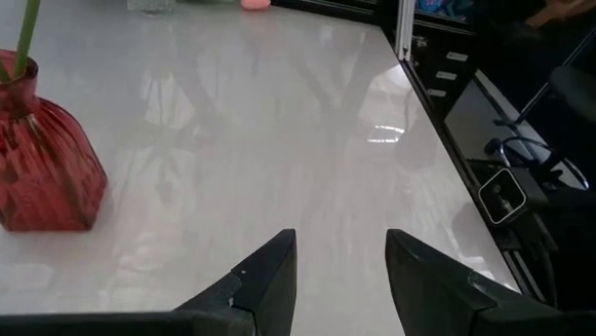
### Say the stem near (22, 60) is blown leftward. Does it drift toward the edge or the middle of the image?
a) the middle
b) the edge
b) the edge

### Judged from the camera's view, is the sentence 'the stem near (22, 60) is not on the gripper's right' false or true?
a) true
b) false
a) true

